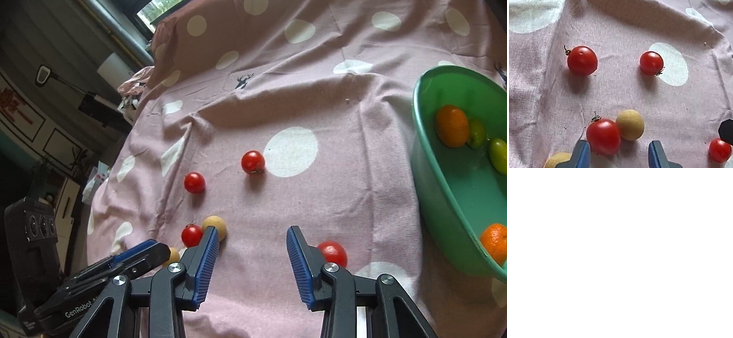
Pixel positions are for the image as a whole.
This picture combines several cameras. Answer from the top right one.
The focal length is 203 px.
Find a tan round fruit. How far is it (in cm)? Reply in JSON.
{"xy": [630, 124], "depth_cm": 17.6}
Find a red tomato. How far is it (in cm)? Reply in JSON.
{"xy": [604, 136], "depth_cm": 15.7}
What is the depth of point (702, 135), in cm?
23.6
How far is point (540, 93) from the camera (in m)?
0.141
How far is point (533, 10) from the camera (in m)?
0.178
